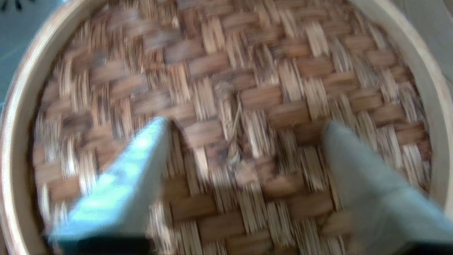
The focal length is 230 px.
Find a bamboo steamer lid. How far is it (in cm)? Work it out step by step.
Pixel: (253, 68)
Edge pixels: (32, 127), (428, 127)
Size in pixels = 428 - 32 = 396 px
Real size ≈ 24.5 cm
Distance = focal length × real size / size in pixels = 230 × 24.5 / 396 = 14.2 cm
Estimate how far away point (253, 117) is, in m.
0.133
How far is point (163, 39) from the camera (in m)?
0.145
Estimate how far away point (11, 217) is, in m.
0.128
